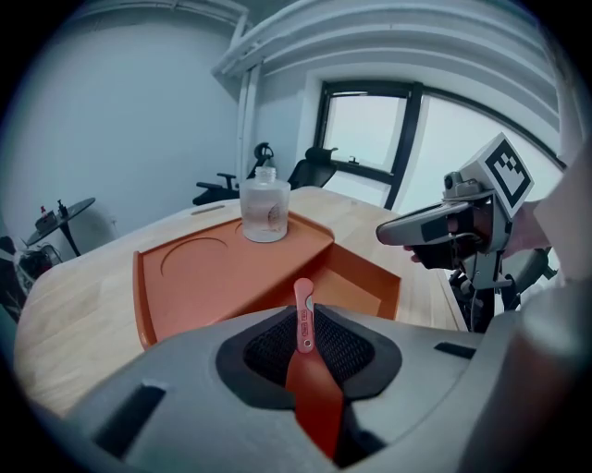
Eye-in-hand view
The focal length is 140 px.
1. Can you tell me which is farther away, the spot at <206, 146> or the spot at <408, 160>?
the spot at <206, 146>
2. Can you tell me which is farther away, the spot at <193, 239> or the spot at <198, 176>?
the spot at <198, 176>
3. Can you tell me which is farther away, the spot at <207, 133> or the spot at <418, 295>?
the spot at <207, 133>
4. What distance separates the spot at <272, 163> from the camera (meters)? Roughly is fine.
1.5 m
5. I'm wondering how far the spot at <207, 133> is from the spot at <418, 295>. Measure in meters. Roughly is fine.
2.2 m
